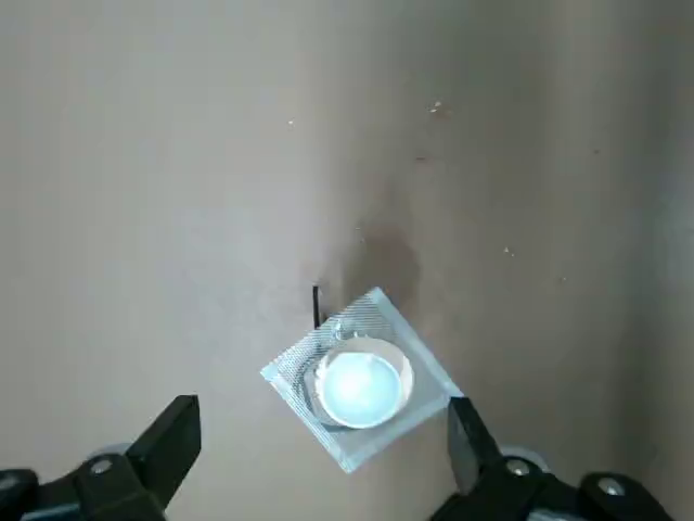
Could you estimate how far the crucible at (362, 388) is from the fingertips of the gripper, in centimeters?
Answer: 18.9 cm.
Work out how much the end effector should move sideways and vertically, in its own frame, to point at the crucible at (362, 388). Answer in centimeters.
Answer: Right 1.6 cm and down 7.0 cm.
